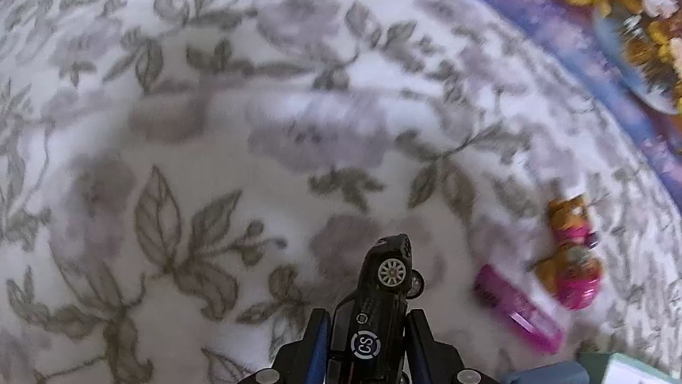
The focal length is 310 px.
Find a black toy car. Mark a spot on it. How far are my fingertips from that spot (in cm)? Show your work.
Where the fingertips would meet: at (363, 316), depth ≈ 13.1 cm
Black toy car: at (365, 383), depth ≈ 9.2 cm
Ahead = object depth − fingertip depth = 9.2 − 13.1 = -3.9 cm
Right of the fingertips ≈ 0.1 cm
Down from the fingertips ≈ 1.2 cm
Distance = √(ahead² + right² + down²) = √((-3.9)² + 0.1² + 1.2²) = 4.1 cm
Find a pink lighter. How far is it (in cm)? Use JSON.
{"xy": [510, 302], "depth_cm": 15.5}
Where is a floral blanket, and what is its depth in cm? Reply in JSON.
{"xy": [195, 113], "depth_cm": 13.5}
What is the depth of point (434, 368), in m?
0.081
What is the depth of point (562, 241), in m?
0.171
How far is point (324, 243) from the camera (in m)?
0.146
